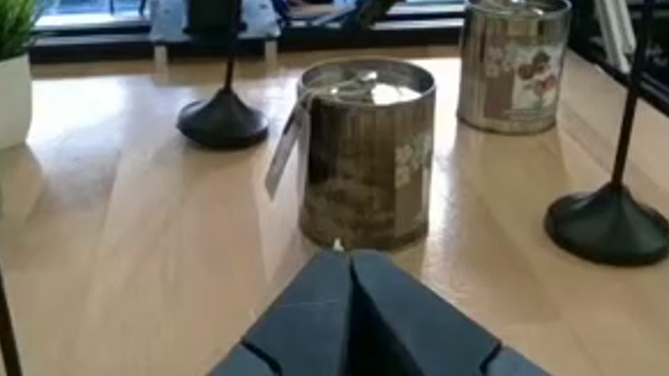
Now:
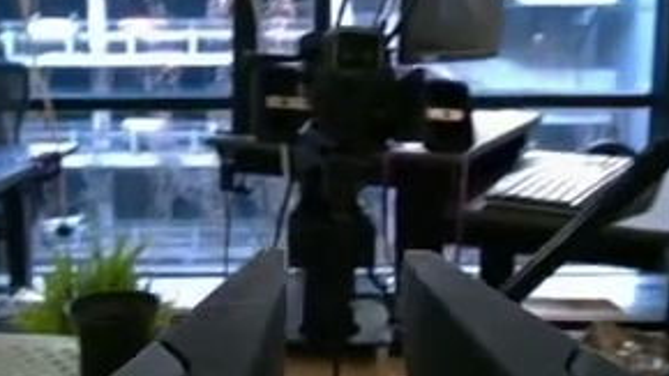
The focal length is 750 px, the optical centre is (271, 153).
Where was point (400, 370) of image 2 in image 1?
[290, 66]
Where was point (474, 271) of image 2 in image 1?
out of view
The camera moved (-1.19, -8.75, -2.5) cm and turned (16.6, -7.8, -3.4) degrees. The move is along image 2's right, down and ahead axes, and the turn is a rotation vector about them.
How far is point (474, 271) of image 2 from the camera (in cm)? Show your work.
Same point in image 1: out of view, so can't triangulate
Depth by eye: about 114.0 cm
